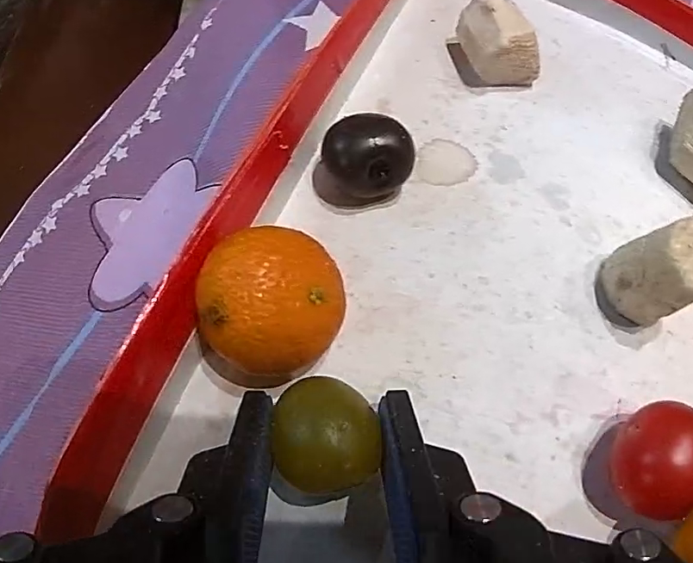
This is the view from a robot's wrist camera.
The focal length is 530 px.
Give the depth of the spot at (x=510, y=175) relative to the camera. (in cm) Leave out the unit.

16.8

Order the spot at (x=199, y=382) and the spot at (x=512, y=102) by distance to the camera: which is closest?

spot at (x=199, y=382)

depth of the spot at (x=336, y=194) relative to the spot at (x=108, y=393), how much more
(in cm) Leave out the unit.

5.5

